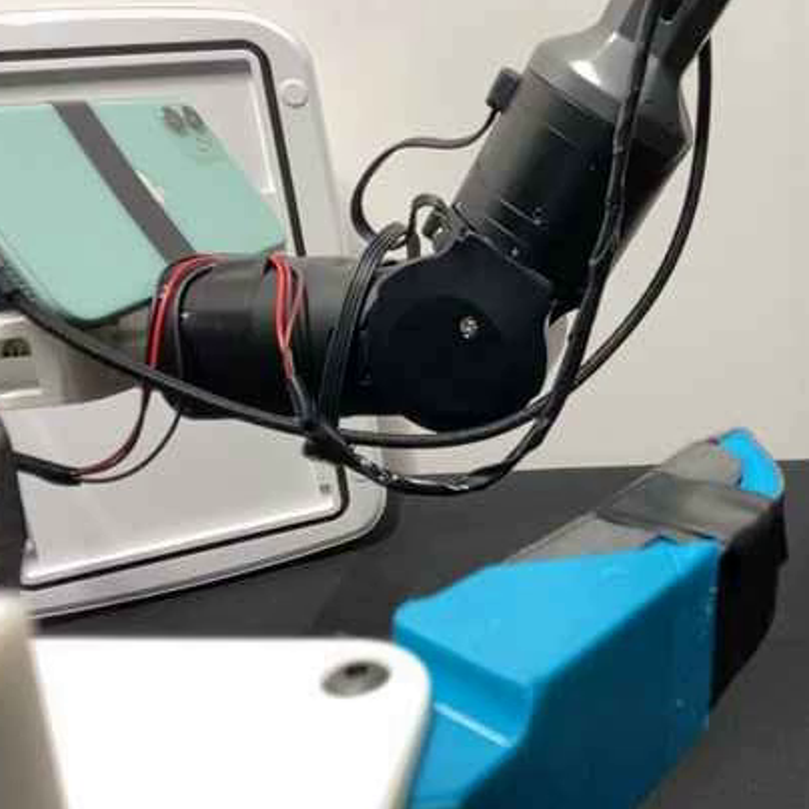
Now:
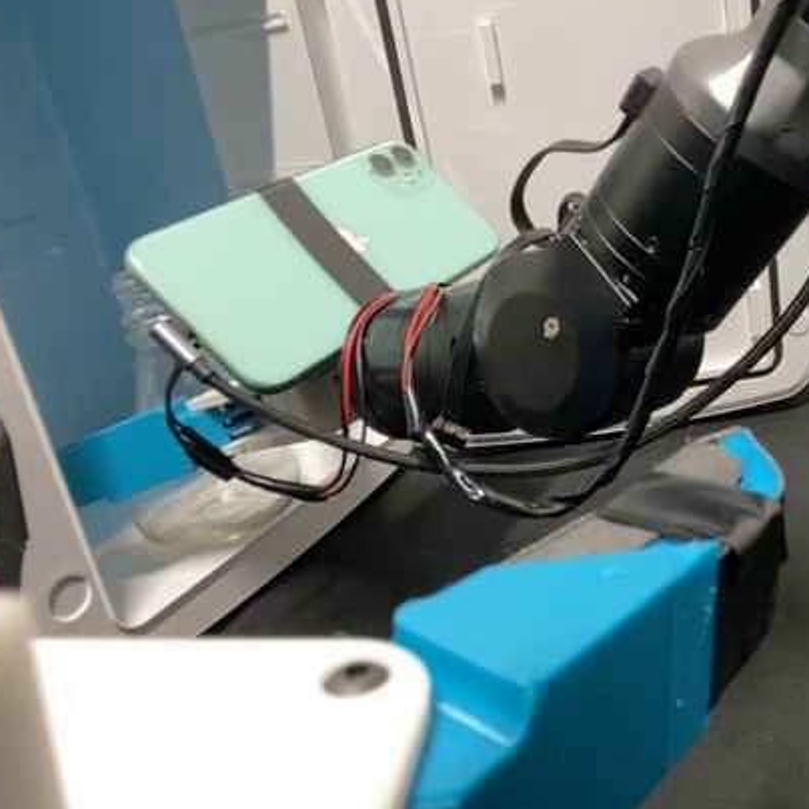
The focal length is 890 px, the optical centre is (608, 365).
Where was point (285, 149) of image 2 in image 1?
out of view
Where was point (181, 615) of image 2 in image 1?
out of view
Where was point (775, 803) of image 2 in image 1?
out of view
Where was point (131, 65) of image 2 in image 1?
out of view
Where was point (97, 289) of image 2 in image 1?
out of view
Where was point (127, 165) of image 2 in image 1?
out of view
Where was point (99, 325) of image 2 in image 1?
out of view
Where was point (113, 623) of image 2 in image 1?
out of view
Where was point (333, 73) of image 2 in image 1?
out of view
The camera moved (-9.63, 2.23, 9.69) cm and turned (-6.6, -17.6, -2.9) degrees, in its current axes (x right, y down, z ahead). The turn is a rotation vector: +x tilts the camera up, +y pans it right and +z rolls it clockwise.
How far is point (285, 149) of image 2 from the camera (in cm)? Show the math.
Same point in image 1: out of view, so can't triangulate
Estimated depth ≈ 51.7 cm
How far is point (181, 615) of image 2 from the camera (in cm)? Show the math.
Same point in image 1: out of view, so can't triangulate
Estimated depth ≈ 41.4 cm
